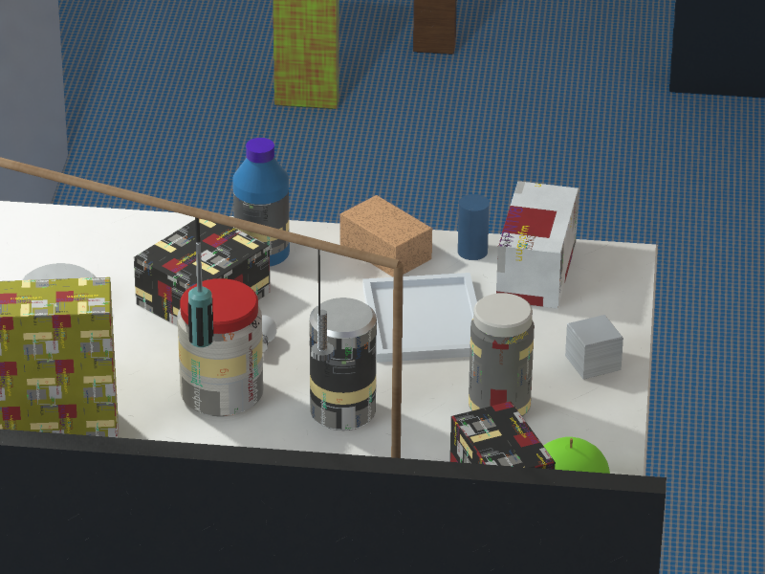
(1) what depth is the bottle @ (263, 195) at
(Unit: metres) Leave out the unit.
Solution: 3.13
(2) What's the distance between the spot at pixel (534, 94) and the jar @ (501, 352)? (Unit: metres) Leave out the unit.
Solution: 2.00
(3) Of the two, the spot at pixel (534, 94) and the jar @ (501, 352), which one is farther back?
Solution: spot at pixel (534, 94)
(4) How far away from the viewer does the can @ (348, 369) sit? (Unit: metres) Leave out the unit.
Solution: 2.91
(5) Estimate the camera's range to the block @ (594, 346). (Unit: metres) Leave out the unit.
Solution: 3.01
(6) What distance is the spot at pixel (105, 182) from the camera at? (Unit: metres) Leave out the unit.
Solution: 4.65
